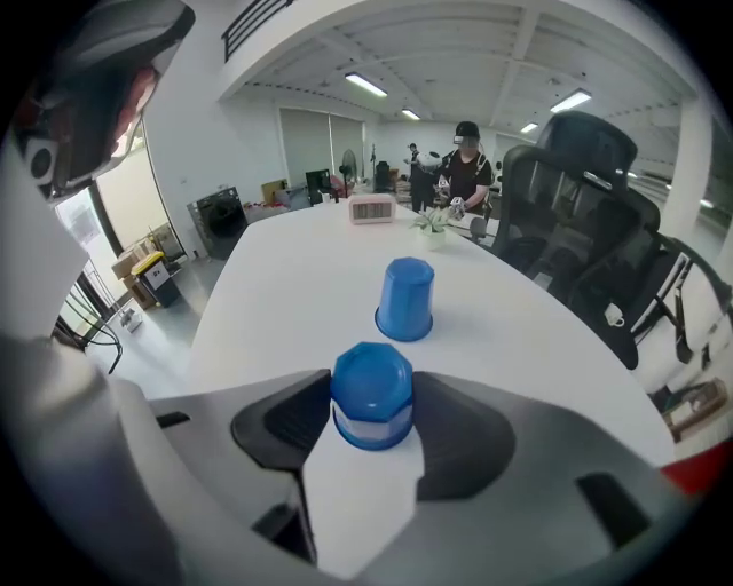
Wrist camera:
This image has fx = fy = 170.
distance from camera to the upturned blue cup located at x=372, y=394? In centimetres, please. The depth is 8.1 centimetres.
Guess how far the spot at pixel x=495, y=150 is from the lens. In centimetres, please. I'd estimate 349.6 centimetres.
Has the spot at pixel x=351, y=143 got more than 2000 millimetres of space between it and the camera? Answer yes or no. Yes.
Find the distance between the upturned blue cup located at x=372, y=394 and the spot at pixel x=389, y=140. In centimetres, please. About 663.5 centimetres.
